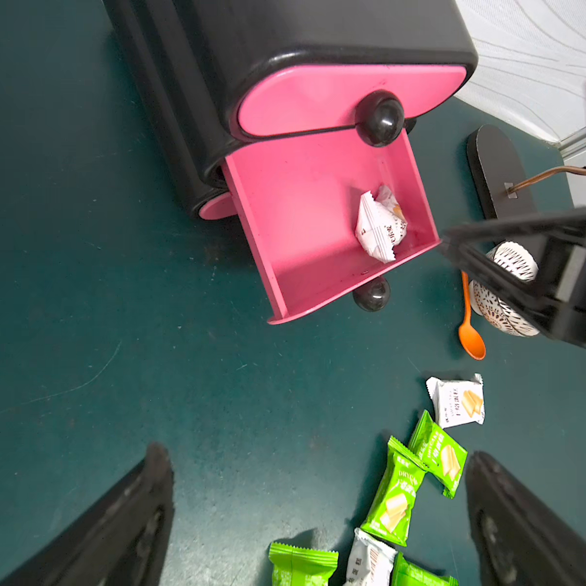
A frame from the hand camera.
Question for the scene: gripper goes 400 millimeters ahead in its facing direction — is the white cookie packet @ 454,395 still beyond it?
no
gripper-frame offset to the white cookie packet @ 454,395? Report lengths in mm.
Move 150 millimeters right, 184 millimeters down and 216 millimeters forward.
